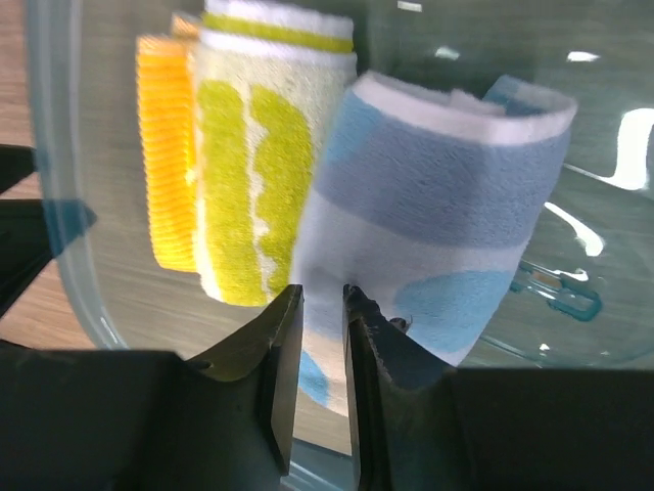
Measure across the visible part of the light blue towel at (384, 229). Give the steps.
True size: about 8.0 cm
Opposite edges: (308, 203), (513, 274)
Size in the image = sqrt((513 - 308)^2 + (274 - 203)^2) = 217 px
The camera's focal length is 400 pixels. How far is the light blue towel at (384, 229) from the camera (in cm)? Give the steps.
Distance = focal length * true size / size in the image = 400 * 8.0 / 217 = 14.7 cm
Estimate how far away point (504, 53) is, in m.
0.163
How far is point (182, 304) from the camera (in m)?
0.298
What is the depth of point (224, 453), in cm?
5.5
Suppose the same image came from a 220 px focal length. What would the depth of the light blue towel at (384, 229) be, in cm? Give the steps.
Distance = focal length * true size / size in the image = 220 * 8.0 / 217 = 8.1 cm
